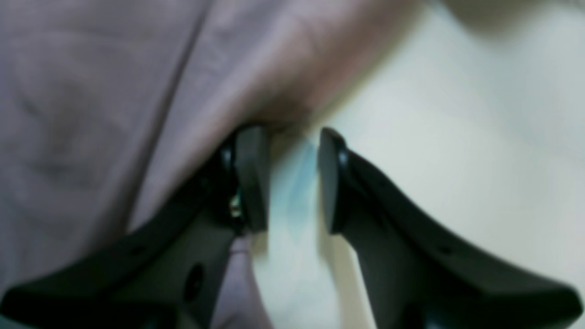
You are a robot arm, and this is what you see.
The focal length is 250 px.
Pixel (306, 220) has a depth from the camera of 11.4 cm.
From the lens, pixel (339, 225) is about 9.1 cm away.
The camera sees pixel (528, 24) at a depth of 12.2 cm.
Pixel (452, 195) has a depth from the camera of 11.8 cm.
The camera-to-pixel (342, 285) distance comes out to 11.4 cm.
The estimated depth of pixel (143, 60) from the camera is 13.3 cm.
